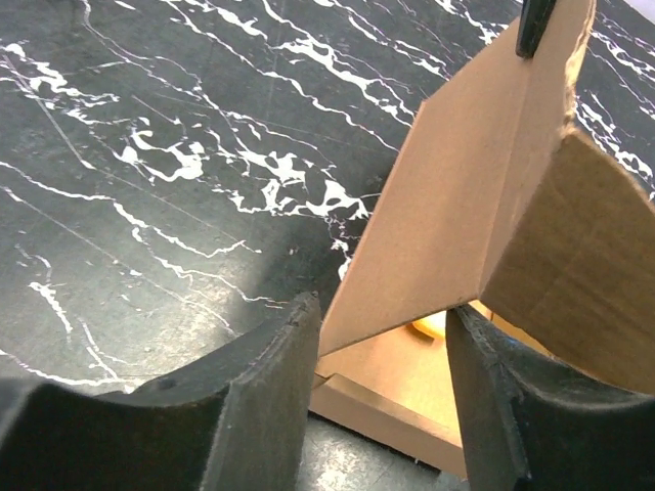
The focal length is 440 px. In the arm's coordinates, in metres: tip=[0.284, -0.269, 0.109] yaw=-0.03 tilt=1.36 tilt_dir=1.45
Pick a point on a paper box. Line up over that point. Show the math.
Paper box: pixel (451, 237)
Going straight down, the gripper lands at: (381, 302)
Gap right in the image ≈ 0.010 m
Gap up in the image ≈ 0.011 m
Image right, in the arm's axes = (cos(yaw), sin(yaw)) = (cos(-0.03), sin(-0.03)) = (1.000, -0.030)
Image up, in the arm's axes = (-sin(yaw), cos(yaw)) = (0.030, 1.000)
Move = gap right × image right + gap up × image up = 0.010 × (1.000, -0.030) + 0.011 × (0.030, 1.000) = (0.010, 0.011) m
New position = tip + move = (0.284, -0.269) + (0.010, 0.011) = (0.294, -0.258) m
Distance to move = √(0.010² + 0.011²) = 0.015 m
Already lined up (within 0.02 m)? 0.015 < 0.02, so yes
